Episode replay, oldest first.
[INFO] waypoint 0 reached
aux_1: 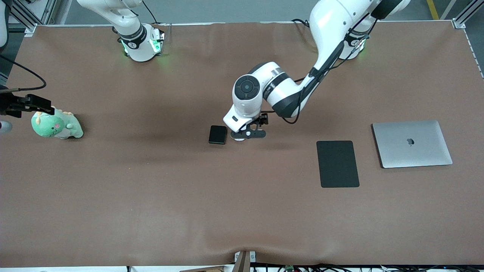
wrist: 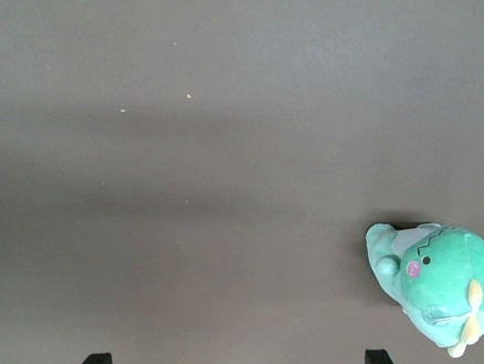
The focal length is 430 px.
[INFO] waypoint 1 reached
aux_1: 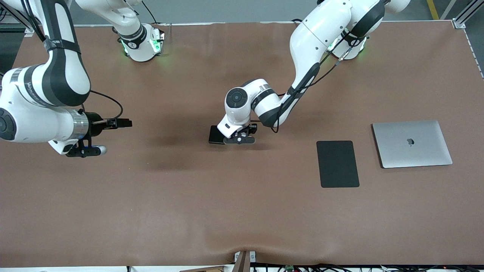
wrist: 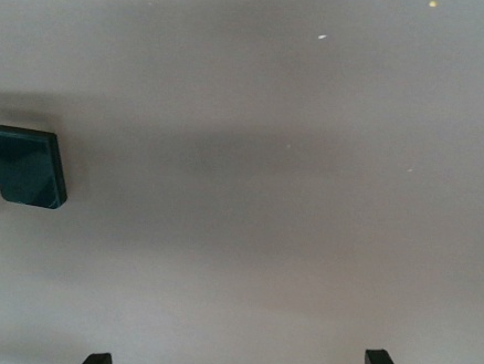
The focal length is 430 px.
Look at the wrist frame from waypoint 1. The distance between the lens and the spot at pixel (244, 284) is forty-seven centimetres.
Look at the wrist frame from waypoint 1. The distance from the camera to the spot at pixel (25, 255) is fifty-four centimetres.
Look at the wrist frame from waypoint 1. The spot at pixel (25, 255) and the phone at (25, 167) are fourteen centimetres apart.
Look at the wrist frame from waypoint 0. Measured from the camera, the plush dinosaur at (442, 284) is forty centimetres away.
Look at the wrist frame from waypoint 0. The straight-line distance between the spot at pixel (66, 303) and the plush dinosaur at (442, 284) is forty-nine centimetres.
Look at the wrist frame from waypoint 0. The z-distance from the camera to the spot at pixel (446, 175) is fifty-four centimetres.
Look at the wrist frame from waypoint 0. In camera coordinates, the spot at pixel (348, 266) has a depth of fifty-eight centimetres.
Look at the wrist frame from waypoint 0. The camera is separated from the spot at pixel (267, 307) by fifty-nine centimetres.
